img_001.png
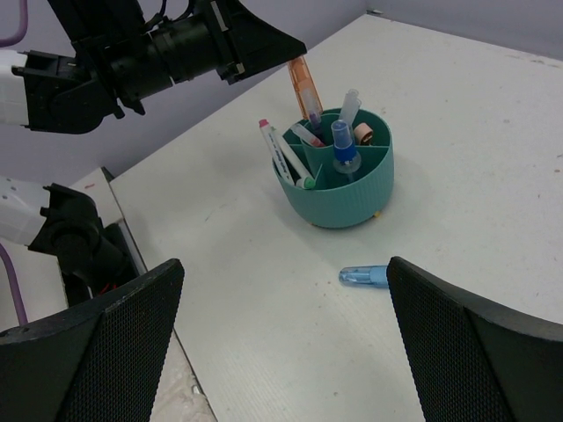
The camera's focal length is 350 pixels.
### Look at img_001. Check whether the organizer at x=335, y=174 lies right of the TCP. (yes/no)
Yes.

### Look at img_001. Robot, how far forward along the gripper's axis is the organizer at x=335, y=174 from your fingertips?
About 22.4cm.

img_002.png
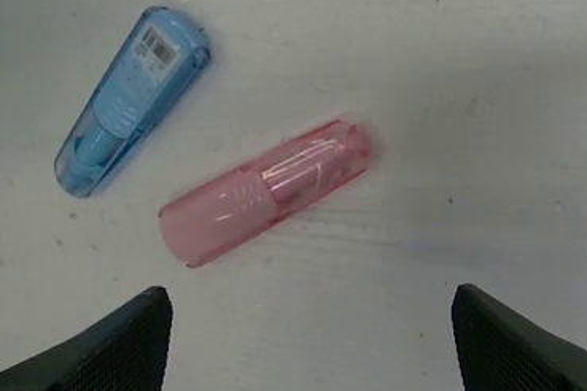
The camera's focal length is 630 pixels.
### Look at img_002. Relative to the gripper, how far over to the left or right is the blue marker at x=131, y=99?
6.5cm left.

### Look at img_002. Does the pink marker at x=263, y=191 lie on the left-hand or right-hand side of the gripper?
Left.

